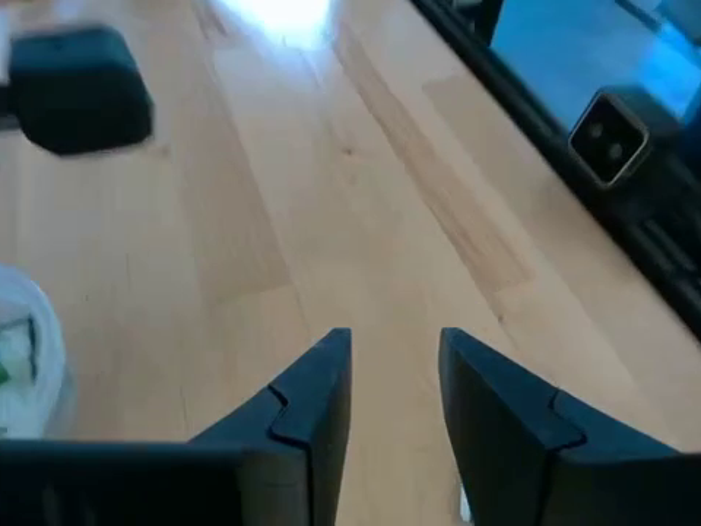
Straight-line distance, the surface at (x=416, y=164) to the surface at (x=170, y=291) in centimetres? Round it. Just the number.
17
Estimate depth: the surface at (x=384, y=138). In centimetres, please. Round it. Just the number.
33
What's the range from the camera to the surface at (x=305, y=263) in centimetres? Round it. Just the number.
26
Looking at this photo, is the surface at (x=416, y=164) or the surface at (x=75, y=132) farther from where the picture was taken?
surface at (x=416, y=164)
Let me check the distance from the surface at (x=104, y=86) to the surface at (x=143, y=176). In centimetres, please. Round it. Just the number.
16
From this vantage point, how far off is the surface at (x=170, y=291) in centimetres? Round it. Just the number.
25
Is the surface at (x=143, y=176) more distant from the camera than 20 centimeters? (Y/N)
Y
